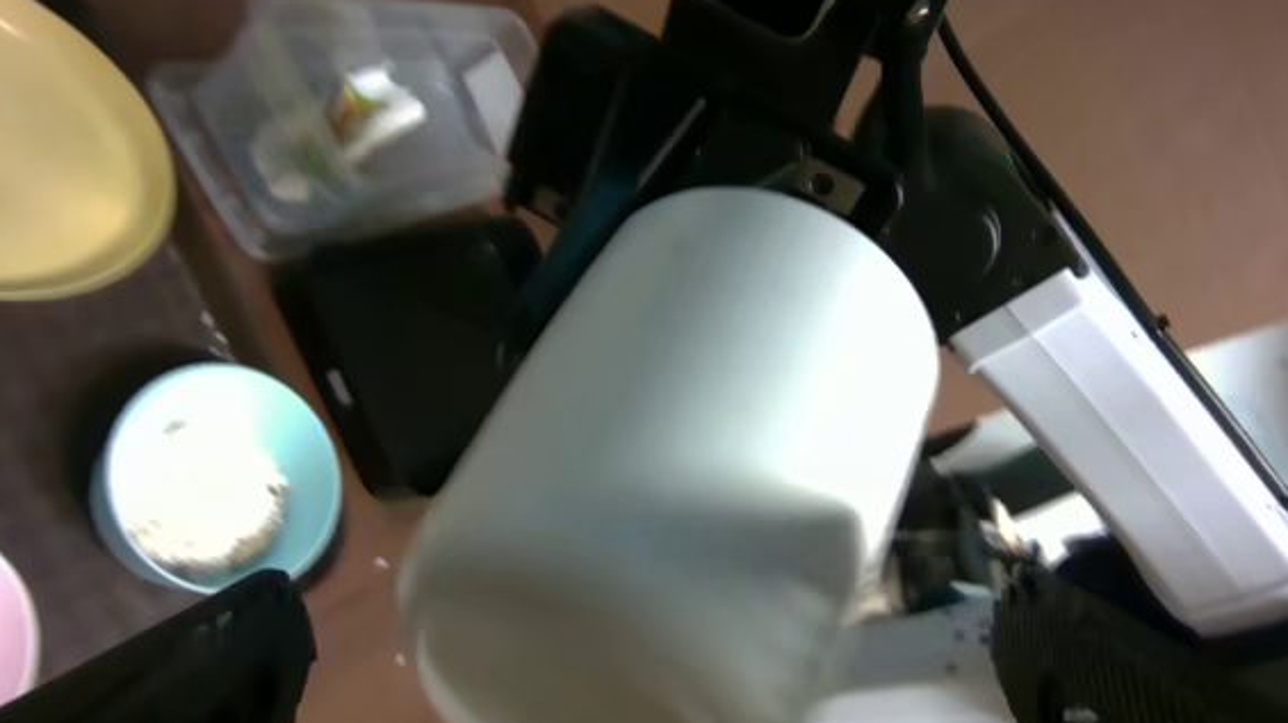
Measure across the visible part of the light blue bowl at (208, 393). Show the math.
True size ~ 13.4 cm
Edge pixels: (102, 450), (341, 509)
Size in pixels = sqrt((341 - 102)**2 + (509 - 450)**2) = 246 px
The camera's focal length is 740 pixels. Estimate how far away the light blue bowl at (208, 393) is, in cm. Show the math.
Depth = focal length * true size / size in pixels = 740 * 13.4 / 246 = 40.3 cm
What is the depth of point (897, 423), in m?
0.114
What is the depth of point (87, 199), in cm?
40.5
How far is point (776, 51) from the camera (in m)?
0.180
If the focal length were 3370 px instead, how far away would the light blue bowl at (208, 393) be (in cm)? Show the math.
Depth = focal length * true size / size in pixels = 3370 * 13.4 / 246 = 183.6 cm
